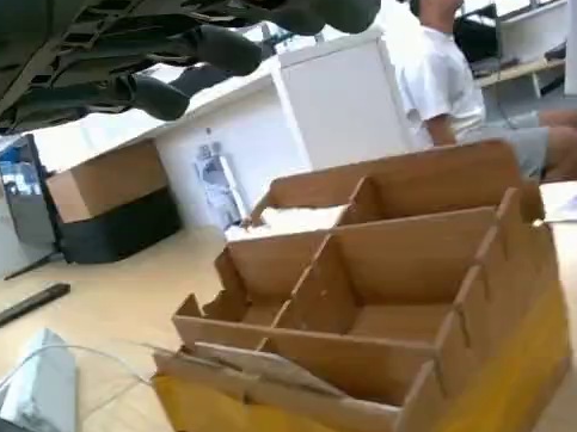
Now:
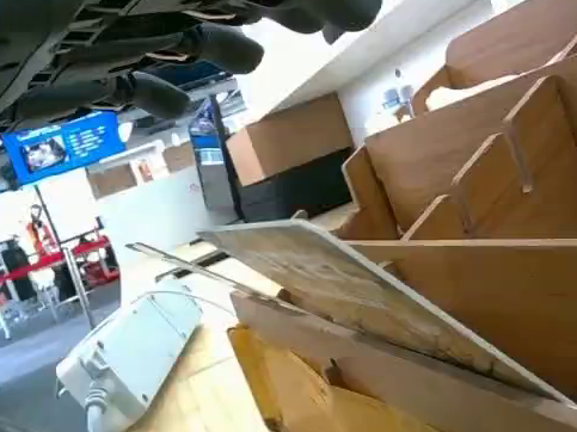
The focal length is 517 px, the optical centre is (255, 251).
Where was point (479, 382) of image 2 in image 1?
[321, 395]
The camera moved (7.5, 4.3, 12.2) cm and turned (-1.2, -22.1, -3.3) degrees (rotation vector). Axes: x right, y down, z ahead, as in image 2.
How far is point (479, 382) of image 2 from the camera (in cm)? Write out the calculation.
Same point in image 1: (321, 395)
Lens distortion: small
Corrected for the turn = (321, 395) rotated by (1.2, 22.1, 3.3) degrees = (535, 412)
Parallax in x = 535 - 479 = 56 px
Pixels from centre = 535 - 255 = 280 px
Depth = (focal length * move right - pixels from centre * move ahead) / parallax = (517 * 7.5 - 280 * 12.2) / 56 = (3877.5 - 3416) / 56 = 461.5 / 56 = 8.2 cm
